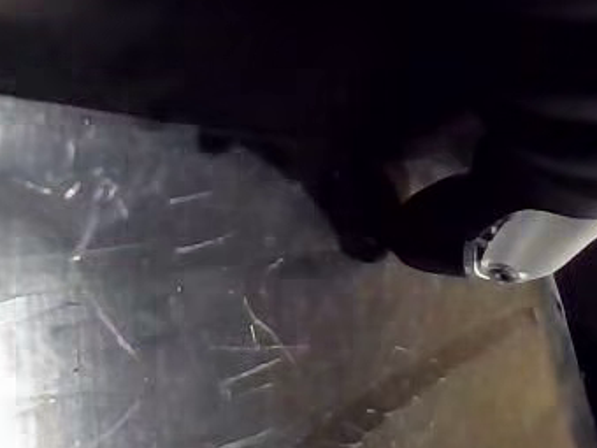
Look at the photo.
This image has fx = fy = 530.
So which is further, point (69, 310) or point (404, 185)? point (404, 185)
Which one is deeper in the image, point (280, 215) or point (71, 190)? point (280, 215)
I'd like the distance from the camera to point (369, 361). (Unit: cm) 10.3 cm
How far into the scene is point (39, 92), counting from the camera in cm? 8.2 cm
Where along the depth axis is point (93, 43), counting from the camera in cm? 8.0 cm
